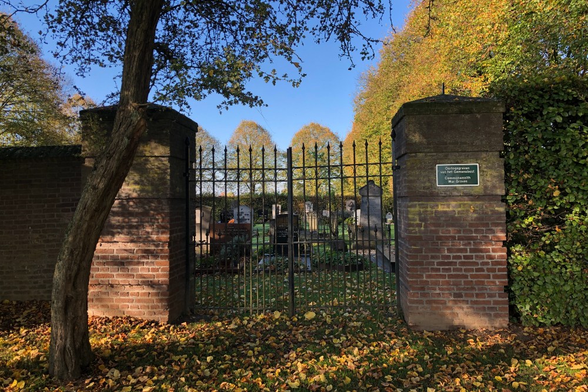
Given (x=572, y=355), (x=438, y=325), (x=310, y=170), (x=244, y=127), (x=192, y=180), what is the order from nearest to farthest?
1. (x=572, y=355)
2. (x=438, y=325)
3. (x=192, y=180)
4. (x=310, y=170)
5. (x=244, y=127)

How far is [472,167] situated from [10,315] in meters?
7.05

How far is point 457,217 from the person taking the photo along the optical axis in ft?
13.9

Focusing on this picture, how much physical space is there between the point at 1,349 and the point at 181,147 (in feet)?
10.6

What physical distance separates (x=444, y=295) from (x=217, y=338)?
9.77ft

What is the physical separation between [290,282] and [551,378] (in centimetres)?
308

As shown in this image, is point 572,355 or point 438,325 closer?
point 572,355

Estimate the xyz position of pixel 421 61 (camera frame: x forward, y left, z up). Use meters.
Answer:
(17.48, -6.81, 7.17)

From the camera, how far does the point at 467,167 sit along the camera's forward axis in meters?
4.23

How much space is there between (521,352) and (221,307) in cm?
390

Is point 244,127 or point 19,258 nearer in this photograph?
point 19,258

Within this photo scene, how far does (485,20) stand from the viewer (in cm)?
1053

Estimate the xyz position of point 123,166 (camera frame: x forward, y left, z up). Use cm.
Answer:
(331, 172, 30)

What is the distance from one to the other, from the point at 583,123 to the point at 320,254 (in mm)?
7006

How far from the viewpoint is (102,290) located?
4551 millimetres

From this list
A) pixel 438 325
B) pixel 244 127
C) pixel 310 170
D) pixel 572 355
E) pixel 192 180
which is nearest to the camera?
pixel 572 355

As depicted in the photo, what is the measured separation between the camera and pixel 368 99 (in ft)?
80.6

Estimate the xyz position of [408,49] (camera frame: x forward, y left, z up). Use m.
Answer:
(19.30, -6.75, 8.60)

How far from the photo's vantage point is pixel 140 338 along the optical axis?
13.3ft

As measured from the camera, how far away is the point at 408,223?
4270mm

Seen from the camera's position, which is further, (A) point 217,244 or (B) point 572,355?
(A) point 217,244

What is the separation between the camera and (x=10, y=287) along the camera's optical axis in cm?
557

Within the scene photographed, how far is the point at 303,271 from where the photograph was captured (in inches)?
332
